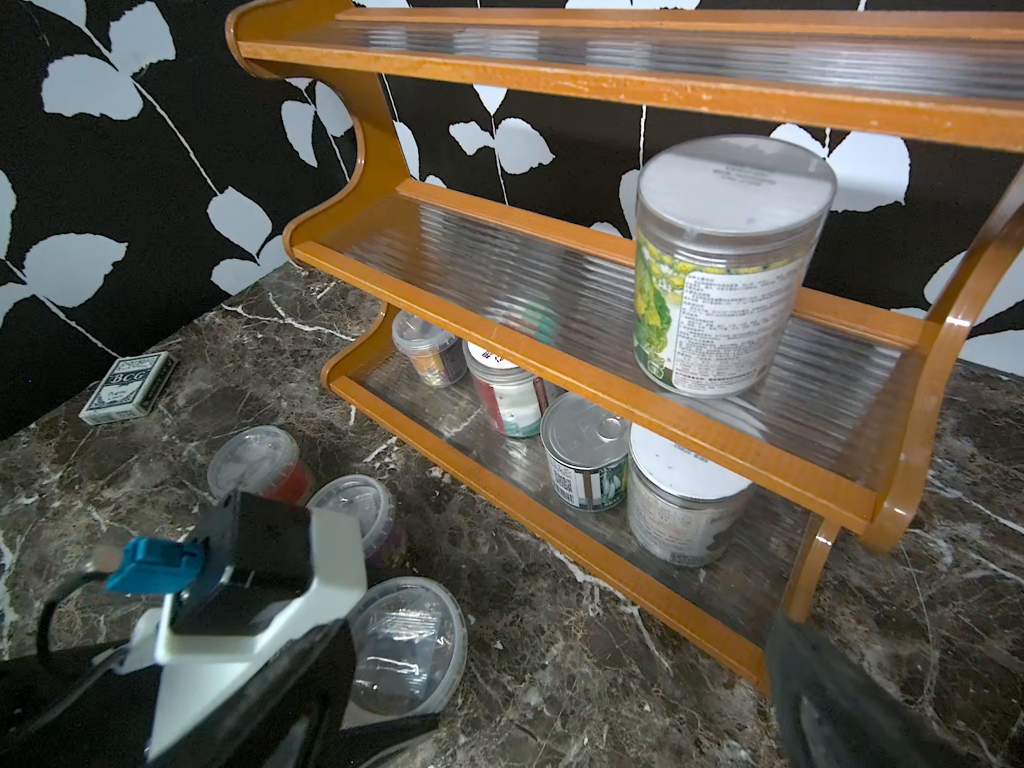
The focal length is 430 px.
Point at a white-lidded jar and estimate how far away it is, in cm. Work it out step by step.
Position in the image: (733, 196)
Opposite edges: (637, 232), (796, 291)
Span in the image = sqrt((796 - 637)^2 + (291 - 232)^2) = 170 px
True span ≈ 7.7 cm
Depth = focal length * true span / span in the image = 430 * 7.7 / 170 = 19.5 cm
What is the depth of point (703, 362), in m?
0.224
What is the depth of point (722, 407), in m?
0.241
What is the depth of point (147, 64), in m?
0.546
